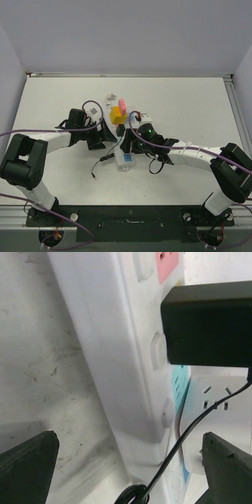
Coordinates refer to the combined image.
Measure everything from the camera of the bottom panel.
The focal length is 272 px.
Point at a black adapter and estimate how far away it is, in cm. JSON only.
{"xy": [218, 321], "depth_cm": 11.9}
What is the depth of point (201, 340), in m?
0.128
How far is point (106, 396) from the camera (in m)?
0.138
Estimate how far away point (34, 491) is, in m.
0.117
